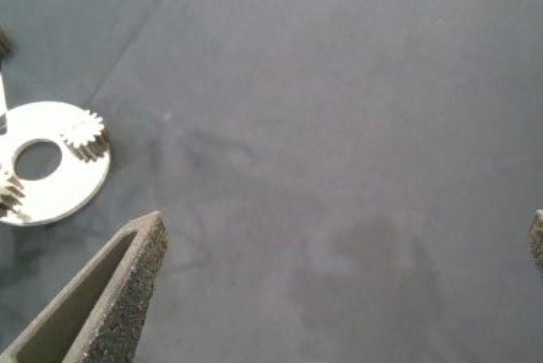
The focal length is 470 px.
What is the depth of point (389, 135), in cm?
49.7
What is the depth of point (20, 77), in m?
0.509
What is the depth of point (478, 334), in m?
0.421
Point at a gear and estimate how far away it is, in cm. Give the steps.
Position in the image: (87, 139)
Opposite edges: (74, 153), (103, 124)
Apparent size = sqrt((103 - 74)**2 + (153 - 124)**2) = 41 px
True size ~ 4.0 cm
Distance = focal length * true size / apparent size = 470 * 4.0 / 41 = 45.9 cm
